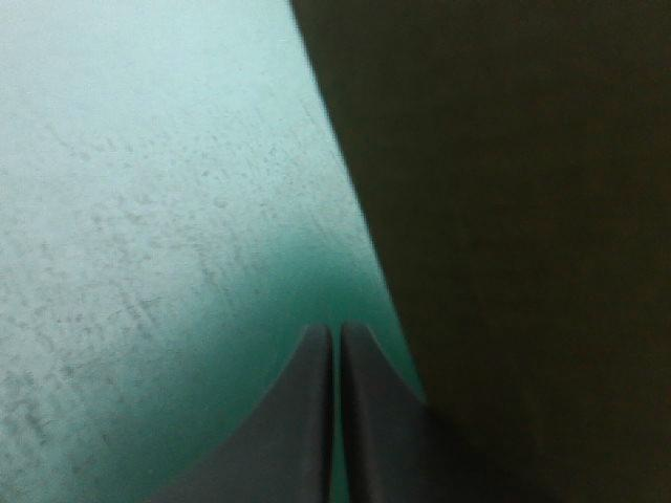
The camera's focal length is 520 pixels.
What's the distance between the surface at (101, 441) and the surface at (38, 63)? It comes to 23.9 cm.
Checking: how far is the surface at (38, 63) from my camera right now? Estimated at 33.9 cm.
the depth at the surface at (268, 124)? Estimated at 41.3 cm.
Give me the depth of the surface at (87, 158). Depth: 32.7 cm.
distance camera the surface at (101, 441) I'd say 26.6 cm.
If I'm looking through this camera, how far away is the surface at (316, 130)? The surface at (316, 130) sits about 43.4 cm away.
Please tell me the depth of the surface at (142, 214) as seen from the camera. 32.9 cm from the camera.
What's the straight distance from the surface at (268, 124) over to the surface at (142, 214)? Looks like 13.2 cm.
